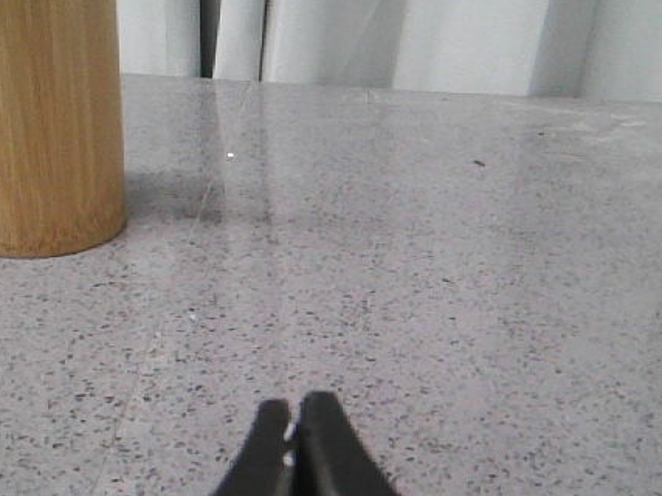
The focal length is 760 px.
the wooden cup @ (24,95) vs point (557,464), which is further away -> The wooden cup @ (24,95)
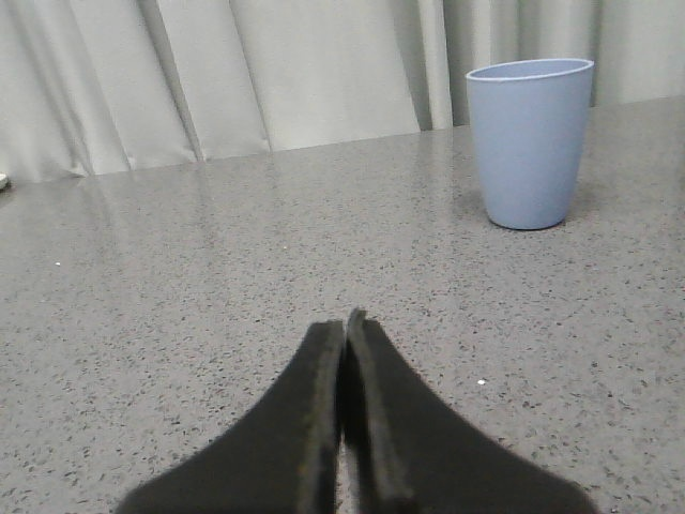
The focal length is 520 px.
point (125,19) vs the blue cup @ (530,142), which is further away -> Point (125,19)
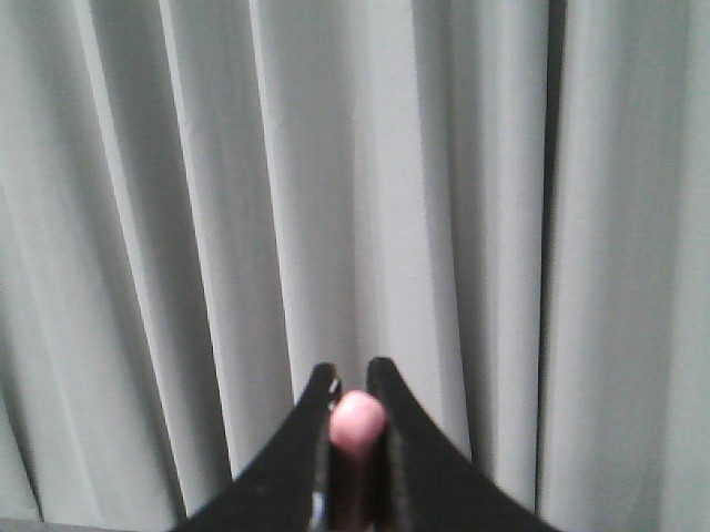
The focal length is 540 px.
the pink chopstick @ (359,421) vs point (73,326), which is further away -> Point (73,326)
